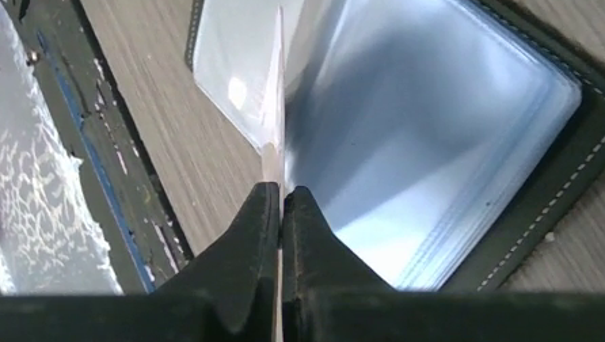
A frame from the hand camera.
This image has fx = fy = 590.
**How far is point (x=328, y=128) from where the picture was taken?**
7.3 in

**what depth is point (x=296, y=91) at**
7.6 in

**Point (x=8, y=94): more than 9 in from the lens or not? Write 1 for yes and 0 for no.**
1

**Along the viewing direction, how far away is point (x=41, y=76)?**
16.2 in

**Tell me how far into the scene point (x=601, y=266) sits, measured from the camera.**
5.5 in

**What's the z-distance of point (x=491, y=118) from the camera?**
5.6 in

